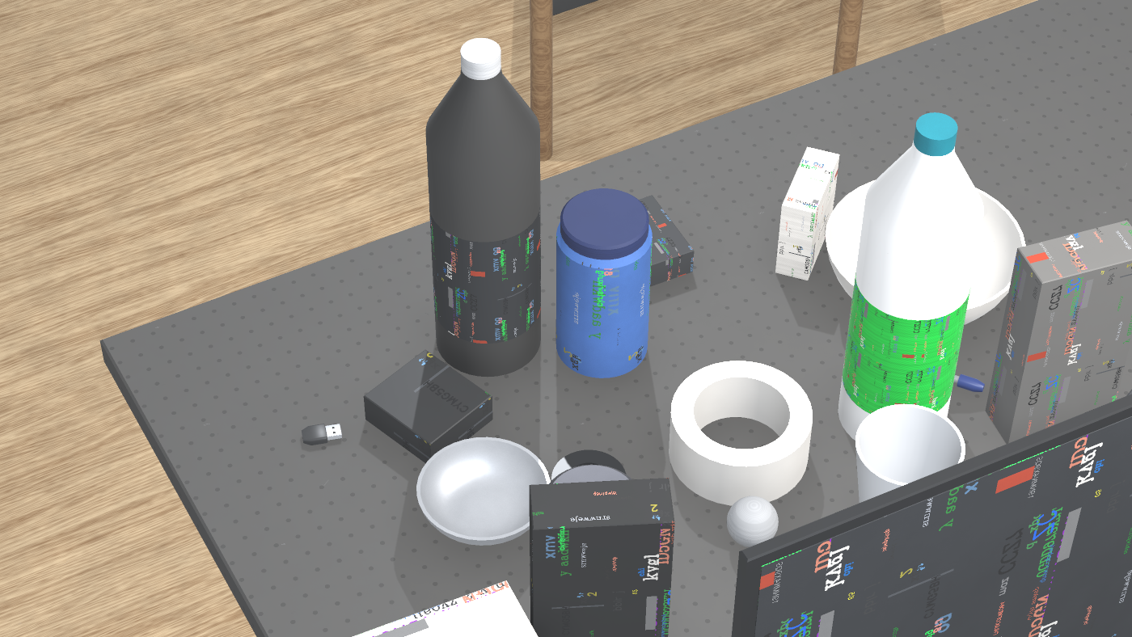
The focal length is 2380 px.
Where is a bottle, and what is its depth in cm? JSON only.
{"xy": [485, 218], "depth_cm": 183.3}
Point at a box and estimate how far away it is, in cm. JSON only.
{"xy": [1063, 331], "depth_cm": 182.8}
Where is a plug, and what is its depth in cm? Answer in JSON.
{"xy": [320, 433], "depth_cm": 190.9}
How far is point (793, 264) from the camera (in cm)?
203.3
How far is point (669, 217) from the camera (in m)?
2.096
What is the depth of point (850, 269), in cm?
202.5
